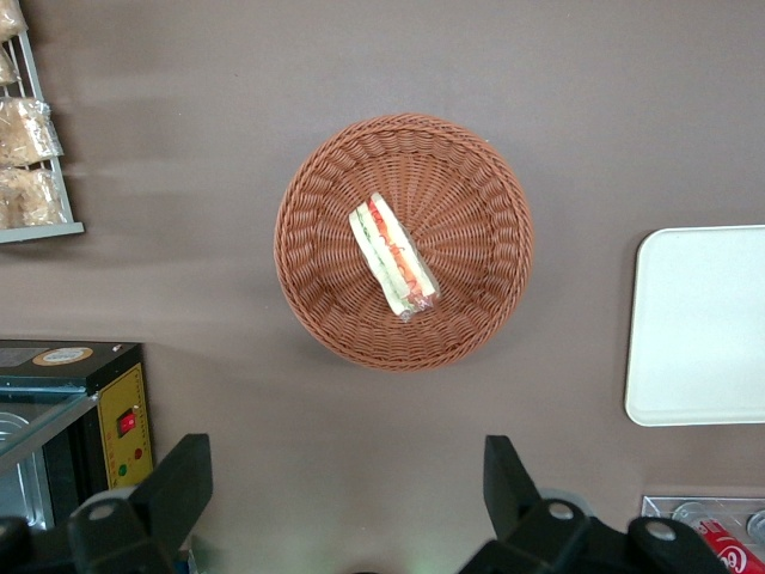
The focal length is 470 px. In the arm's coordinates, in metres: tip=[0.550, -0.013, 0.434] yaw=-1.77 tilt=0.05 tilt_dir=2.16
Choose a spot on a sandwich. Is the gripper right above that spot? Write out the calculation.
Sandwich: at (392, 257)
Where the gripper would land: (381, 282)
Offset right in the picture ≈ 0.011 m
Offset up in the picture ≈ 0.025 m
Picture right, in the arm's axes = (cos(yaw), sin(yaw)) = (cos(-1.77), sin(-1.77)) = (-0.198, -0.980)
Picture up, in the arm's axes = (-sin(yaw), cos(yaw)) = (0.980, -0.198)
Move = offset right · picture right + offset up · picture up = 0.011 · (-0.198, -0.980) + 0.025 · (0.980, -0.198) = (0.022, -0.016) m
Goal = tip + move = (0.550, -0.013) + (0.022, -0.016) = (0.572, -0.029) m
Distance to move = √(0.022² + (-0.016)²) = 0.027 m
Lined up (within 0.02 m)? 0.027 ≥ 0.02, so no
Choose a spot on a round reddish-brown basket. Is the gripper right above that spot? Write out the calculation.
Round reddish-brown basket: at (478, 323)
Where the gripper would land: (381, 282)
Offset right in the picture ≈ 0.113 m
Offset up in the picture ≈ -0.063 m
Picture right, in the arm's axes = (cos(yaw), sin(yaw)) = (cos(-1.77), sin(-1.77)) = (-0.198, -0.980)
Picture up, in the arm's axes = (-sin(yaw), cos(yaw)) = (0.980, -0.198)
Move = offset right · picture right + offset up · picture up = 0.113 · (-0.198, -0.980) + (-0.063) · (0.980, -0.198) = (-0.084, -0.098) m
Goal = tip + move = (0.550, -0.013) + (-0.084, -0.098) = (0.466, -0.111) m
Distance to move = √((-0.084)² + (-0.098)²) = 0.129 m
Lined up (within 0.02 m)? 0.129 ≥ 0.02, so no
